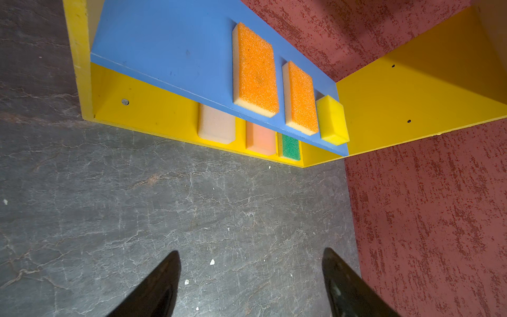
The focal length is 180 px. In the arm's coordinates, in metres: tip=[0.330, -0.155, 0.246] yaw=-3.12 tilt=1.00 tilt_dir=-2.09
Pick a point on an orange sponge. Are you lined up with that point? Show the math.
Orange sponge: pixel (256, 94)
Going straight down, the gripper lands at: (149, 238)
Offset right in the picture ~ 0.068 m
Offset up in the picture ~ 0.174 m
Picture right, in the arm's axes = (cos(yaw), sin(yaw)) = (cos(-3.12), sin(-3.12)) = (-1.000, -0.022)
Picture up, in the arm's axes = (-sin(yaw), cos(yaw)) = (0.022, -1.000)
Move = offset right * picture right + offset up * picture up = 0.068 * (-1.000, -0.022) + 0.174 * (0.022, -1.000) = (-0.064, -0.175) m
Target = tip + move = (0.330, -0.155) + (-0.064, -0.175) = (0.266, -0.330) m
Distance to move = sqrt((-0.064)**2 + (-0.175)**2) = 0.186 m
Lined up (within 0.02 m)? 0.186 >= 0.02, so no
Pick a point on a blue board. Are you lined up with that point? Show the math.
Blue board: pixel (164, 42)
Going straight down, the gripper lands at: (149, 238)
Offset right in the picture ~ -0.047 m, after correcting for the viewing angle (in raw pixels, the point is right of the landing spot)
Offset up in the picture ~ 0.195 m
Picture right, in the arm's axes = (cos(yaw), sin(yaw)) = (cos(-3.12), sin(-3.12)) = (-1.000, -0.022)
Picture up, in the arm's axes = (-sin(yaw), cos(yaw)) = (0.022, -1.000)
Move = offset right * picture right + offset up * picture up = -0.047 * (-1.000, -0.022) + 0.195 * (0.022, -1.000) = (0.051, -0.194) m
Target = tip + move = (0.330, -0.155) + (0.051, -0.194) = (0.381, -0.349) m
Distance to move = sqrt(0.051**2 + (-0.194)**2) = 0.201 m
Lined up (within 0.02 m)? 0.201 >= 0.02, so no
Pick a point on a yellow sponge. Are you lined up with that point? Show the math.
Yellow sponge: pixel (333, 131)
Going straight down, the gripper lands at: (149, 238)
Offset right in the picture ~ 0.263 m
Offset up in the picture ~ 0.181 m
Picture right, in the arm's axes = (cos(yaw), sin(yaw)) = (cos(-3.12), sin(-3.12)) = (-1.000, -0.022)
Picture up, in the arm's axes = (-sin(yaw), cos(yaw)) = (0.022, -1.000)
Move = offset right * picture right + offset up * picture up = 0.263 * (-1.000, -0.022) + 0.181 * (0.022, -1.000) = (-0.259, -0.187) m
Target = tip + move = (0.330, -0.155) + (-0.259, -0.187) = (0.071, -0.342) m
Distance to move = sqrt((-0.259)**2 + (-0.187)**2) = 0.319 m
Lined up (within 0.02 m)? 0.319 >= 0.02, so no
